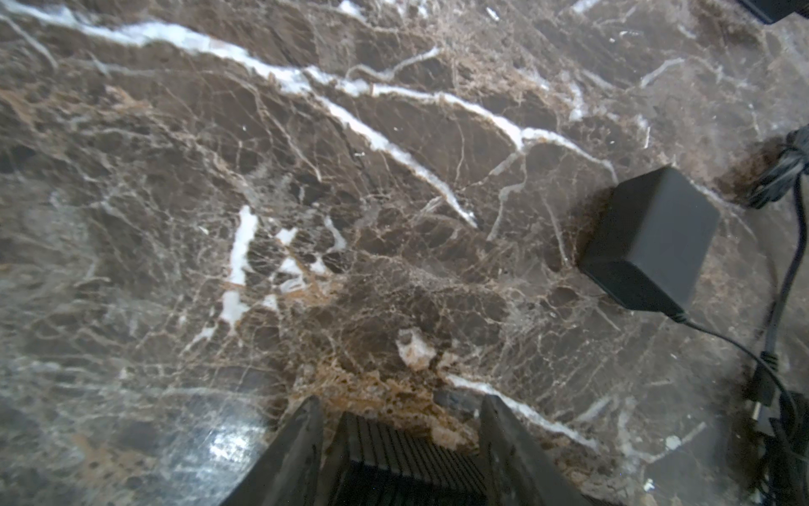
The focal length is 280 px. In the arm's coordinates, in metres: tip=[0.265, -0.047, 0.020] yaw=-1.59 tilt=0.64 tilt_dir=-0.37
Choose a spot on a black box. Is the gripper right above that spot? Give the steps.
Black box: pixel (644, 255)
Going straight down, the gripper lands at: (389, 401)
Offset right in the picture ≈ 0.096 m
Offset up in the picture ≈ 0.051 m
Picture right, in the arm's axes = (cos(yaw), sin(yaw)) = (cos(-1.59), sin(-1.59)) = (-0.019, -1.000)
Picture up, in the arm's axes = (-sin(yaw), cos(yaw)) = (1.000, -0.019)
Move = offset right × picture right + offset up × picture up = 0.096 × (-0.019, -1.000) + 0.051 × (1.000, -0.019) = (0.049, -0.097) m
New position = tip + move = (0.265, -0.047) + (0.049, -0.097) = (0.314, -0.144) m
Length of the move = √(0.049² + (-0.097)²) = 0.109 m
Lined up (within 0.02 m)? 0.109 ≥ 0.02, so no
